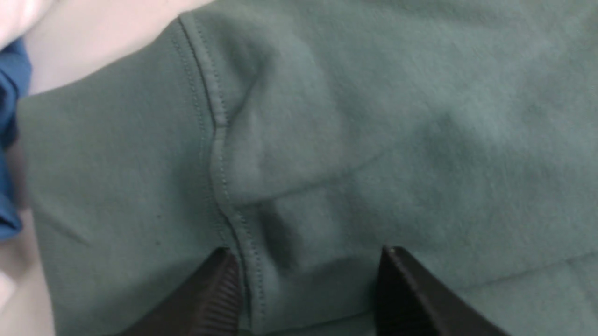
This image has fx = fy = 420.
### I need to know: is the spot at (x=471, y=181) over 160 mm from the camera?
no

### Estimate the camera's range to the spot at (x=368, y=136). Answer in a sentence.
It's 117 mm away.

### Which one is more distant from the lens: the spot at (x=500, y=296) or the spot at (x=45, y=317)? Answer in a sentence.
It would be the spot at (x=45, y=317).

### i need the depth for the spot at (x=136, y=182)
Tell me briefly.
122 mm, roughly.

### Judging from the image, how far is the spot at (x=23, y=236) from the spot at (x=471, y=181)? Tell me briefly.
Around 141 mm.

